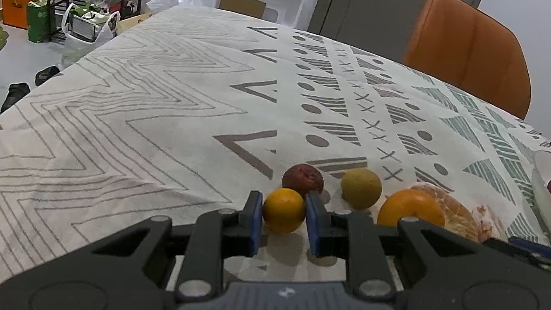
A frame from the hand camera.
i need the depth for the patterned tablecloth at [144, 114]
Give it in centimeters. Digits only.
20
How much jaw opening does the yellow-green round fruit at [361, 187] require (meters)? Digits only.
0.03
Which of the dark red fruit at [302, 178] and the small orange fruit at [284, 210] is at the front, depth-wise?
small orange fruit
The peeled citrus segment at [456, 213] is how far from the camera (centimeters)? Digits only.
19
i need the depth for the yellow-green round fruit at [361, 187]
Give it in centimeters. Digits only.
19
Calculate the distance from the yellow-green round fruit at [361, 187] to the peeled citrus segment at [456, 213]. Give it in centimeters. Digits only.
8
